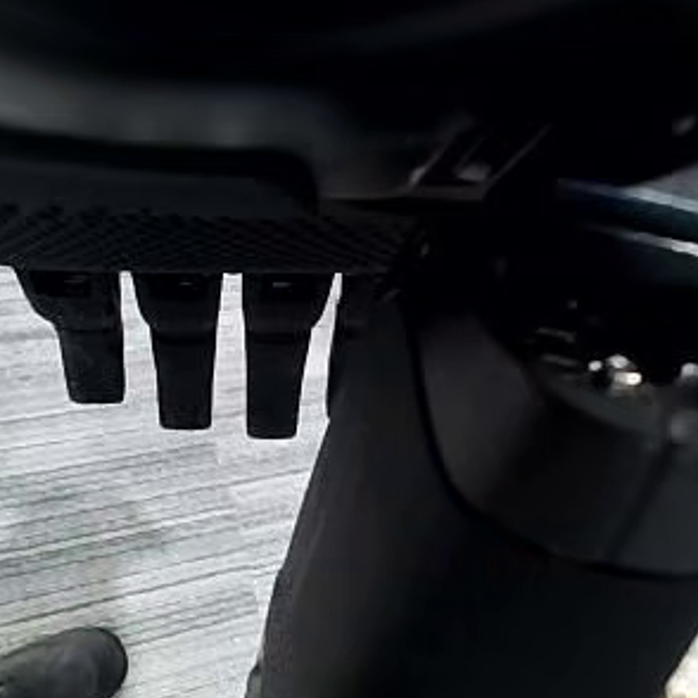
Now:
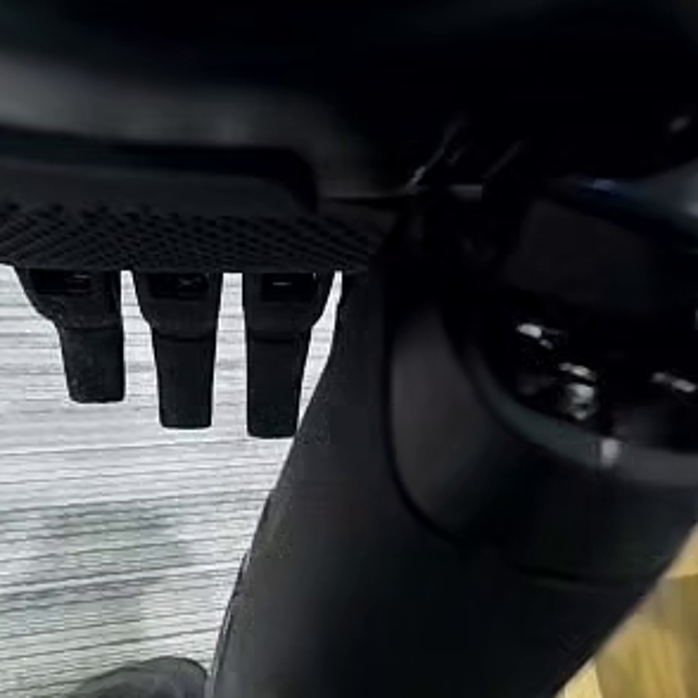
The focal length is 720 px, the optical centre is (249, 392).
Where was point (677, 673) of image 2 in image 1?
hidden
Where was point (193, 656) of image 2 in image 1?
[105, 623]
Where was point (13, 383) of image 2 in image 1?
out of view
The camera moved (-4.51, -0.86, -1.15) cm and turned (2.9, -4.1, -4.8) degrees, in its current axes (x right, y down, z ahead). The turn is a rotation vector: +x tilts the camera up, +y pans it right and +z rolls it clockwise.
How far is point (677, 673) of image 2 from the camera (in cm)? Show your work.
Same point in image 1: hidden, so can't triangulate
Depth ≈ 52.4 cm
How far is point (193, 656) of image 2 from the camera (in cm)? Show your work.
Same point in image 1: (105, 623)
Lens distortion: small
Corrected for the turn = (105, 623) rotated by (-2.9, 4.1, 4.8) degrees = (136, 650)
Shift in x = 136 - 193 = -57 px
Pixels from centre = 136 - 249 = -113 px
Depth = (focal length · move right - pixels from centre · move ahead) / shift = (720 · (-4.51) - (-113) · (-1.15)) / (-57) = (-3247.2 - 129.95) / (-57) = -3377.15 / (-57) = 59.2 cm
